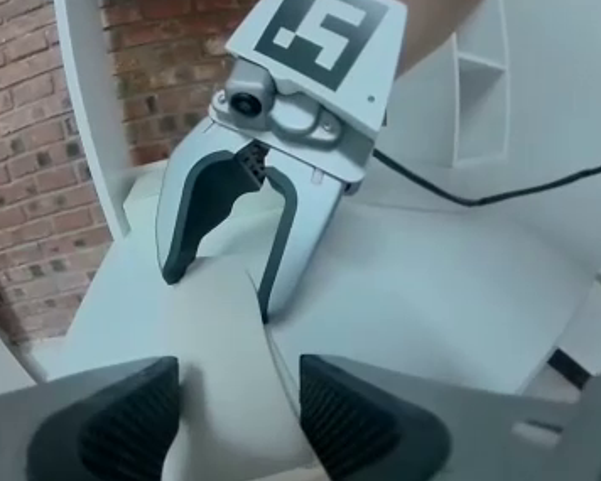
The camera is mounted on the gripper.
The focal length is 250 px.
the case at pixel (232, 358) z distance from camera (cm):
12.5
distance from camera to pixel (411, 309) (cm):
18.0
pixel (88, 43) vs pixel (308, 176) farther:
pixel (88, 43)
